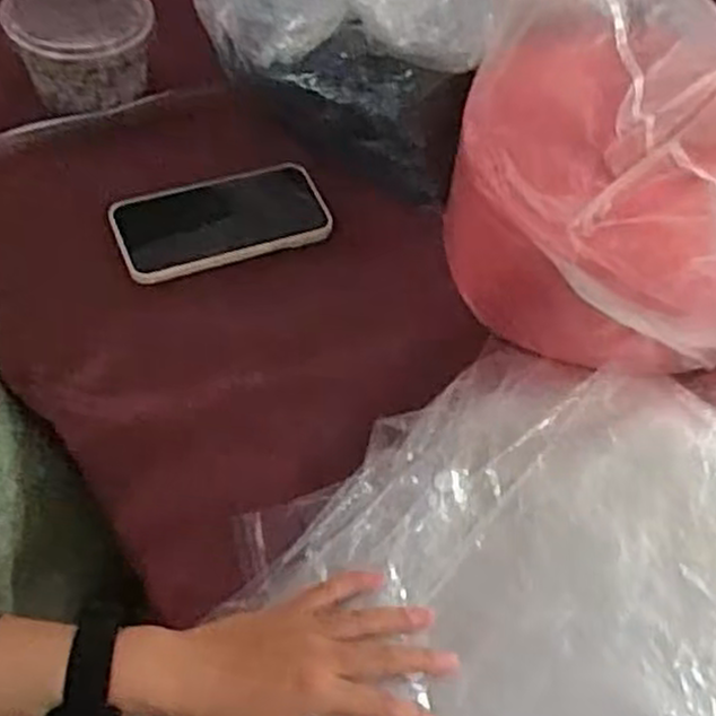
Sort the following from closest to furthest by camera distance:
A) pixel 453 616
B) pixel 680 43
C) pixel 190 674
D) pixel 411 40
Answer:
pixel 190 674 < pixel 453 616 < pixel 680 43 < pixel 411 40

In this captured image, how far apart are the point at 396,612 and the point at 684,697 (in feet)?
0.587

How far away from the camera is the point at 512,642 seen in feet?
1.704

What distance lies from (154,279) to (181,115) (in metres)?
0.150

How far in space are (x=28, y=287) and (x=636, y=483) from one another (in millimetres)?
457

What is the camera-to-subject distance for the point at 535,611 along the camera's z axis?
1.730 ft

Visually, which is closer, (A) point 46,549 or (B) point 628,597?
(B) point 628,597

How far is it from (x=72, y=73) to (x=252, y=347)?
272 millimetres

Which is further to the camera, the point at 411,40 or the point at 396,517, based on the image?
the point at 411,40

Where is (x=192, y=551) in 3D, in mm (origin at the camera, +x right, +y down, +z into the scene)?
(-109, 128, 577)

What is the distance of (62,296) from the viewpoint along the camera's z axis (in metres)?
0.653

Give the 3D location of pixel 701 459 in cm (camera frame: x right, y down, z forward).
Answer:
(23.5, 6.9, 57.4)

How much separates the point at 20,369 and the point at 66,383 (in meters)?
0.035

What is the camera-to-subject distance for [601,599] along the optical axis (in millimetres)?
530

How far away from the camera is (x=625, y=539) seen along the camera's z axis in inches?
21.59

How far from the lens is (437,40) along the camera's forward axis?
63.9cm

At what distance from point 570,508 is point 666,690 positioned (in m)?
0.123

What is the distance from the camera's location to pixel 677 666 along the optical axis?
50.7cm

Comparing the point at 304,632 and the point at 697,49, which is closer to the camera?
the point at 304,632

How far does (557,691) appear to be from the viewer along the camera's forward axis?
0.504m

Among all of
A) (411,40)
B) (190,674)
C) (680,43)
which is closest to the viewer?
(190,674)

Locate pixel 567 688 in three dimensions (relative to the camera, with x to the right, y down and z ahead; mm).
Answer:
(125, 198, 504)

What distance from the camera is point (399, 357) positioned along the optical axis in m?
0.634
